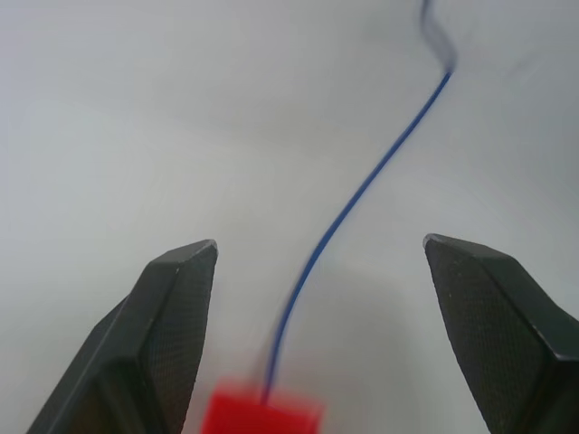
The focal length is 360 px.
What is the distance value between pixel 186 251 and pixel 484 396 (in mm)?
71

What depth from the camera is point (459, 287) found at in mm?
81

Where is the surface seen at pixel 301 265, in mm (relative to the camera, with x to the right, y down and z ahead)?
(4, 18, 126)

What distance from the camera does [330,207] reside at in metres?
0.141

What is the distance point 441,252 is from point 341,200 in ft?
0.189

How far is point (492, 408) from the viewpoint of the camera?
6.9 centimetres

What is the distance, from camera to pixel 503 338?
0.214 feet

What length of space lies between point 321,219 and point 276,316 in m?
0.042

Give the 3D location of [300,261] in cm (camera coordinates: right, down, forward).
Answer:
(0.4, 1.6, 12.6)

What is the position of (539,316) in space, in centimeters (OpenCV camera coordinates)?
(4.3, 1.8, 6.1)

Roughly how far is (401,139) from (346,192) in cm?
4.1

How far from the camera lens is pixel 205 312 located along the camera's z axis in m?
0.090

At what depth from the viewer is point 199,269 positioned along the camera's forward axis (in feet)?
0.279

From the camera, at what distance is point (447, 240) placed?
9.3 centimetres

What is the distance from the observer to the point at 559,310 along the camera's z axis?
6.2cm

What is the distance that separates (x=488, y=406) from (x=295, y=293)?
6.3 cm

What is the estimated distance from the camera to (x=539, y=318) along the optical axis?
6.0cm
